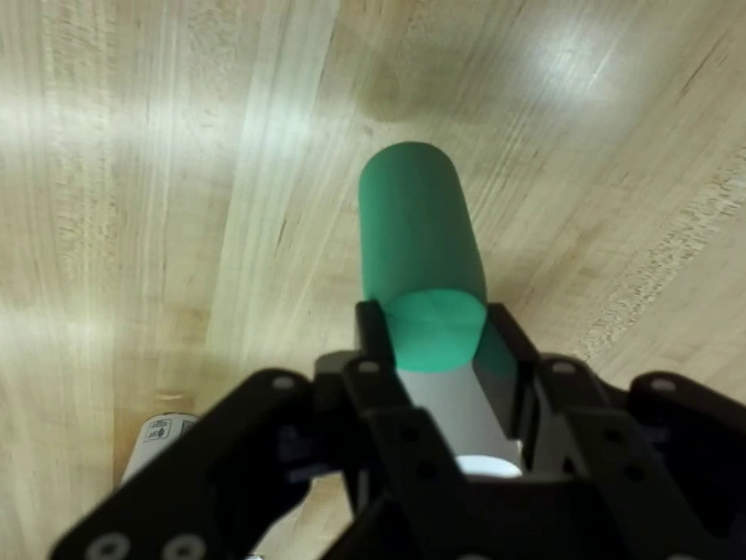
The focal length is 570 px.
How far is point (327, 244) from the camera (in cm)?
29.9
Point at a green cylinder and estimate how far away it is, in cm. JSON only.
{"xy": [422, 265], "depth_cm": 16.0}
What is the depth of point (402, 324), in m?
0.162
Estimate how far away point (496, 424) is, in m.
0.276
